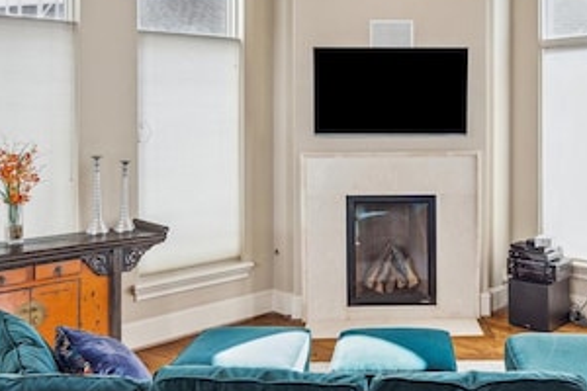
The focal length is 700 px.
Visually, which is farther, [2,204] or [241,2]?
[241,2]

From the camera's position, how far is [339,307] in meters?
5.07

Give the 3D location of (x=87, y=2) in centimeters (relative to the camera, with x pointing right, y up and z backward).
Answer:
(-125, 119, -442)

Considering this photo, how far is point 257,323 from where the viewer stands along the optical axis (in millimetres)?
5224

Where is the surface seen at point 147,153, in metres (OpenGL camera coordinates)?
(-0.95, 0.29, -4.81)

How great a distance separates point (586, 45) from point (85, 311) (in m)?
3.70

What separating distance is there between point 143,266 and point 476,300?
7.64ft

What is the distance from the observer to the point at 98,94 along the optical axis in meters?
4.52

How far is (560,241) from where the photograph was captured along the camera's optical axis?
5.04 metres

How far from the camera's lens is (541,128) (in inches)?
199

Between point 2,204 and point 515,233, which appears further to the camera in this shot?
point 515,233

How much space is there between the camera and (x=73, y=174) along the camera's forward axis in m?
4.47

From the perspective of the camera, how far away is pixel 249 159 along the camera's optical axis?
5.27 metres

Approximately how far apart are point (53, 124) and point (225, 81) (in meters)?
1.25

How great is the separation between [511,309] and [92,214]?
2.91 metres

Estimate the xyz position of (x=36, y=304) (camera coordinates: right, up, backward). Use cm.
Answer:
(-130, -55, -390)

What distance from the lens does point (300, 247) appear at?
521 cm

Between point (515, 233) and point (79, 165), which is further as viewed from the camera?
point (515, 233)

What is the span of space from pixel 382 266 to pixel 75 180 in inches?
85.4

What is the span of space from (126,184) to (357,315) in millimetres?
1886

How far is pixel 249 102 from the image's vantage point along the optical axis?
206 inches
